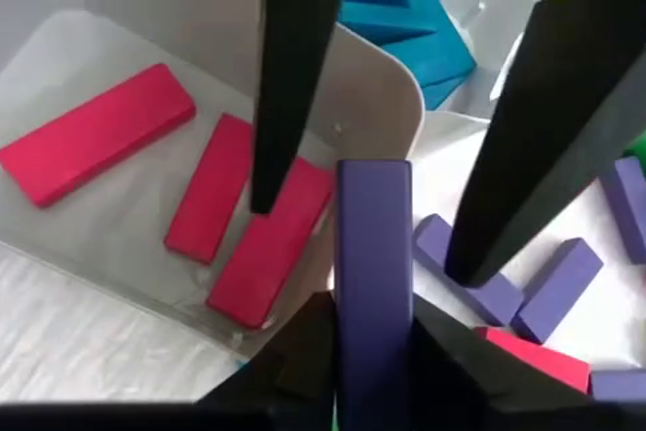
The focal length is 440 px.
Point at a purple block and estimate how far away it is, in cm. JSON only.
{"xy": [374, 284], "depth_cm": 8.8}
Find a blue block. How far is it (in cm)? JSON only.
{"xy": [382, 24], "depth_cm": 24.3}
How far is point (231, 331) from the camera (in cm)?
22.0
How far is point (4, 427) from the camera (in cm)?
3.5
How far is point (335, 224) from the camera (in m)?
0.09
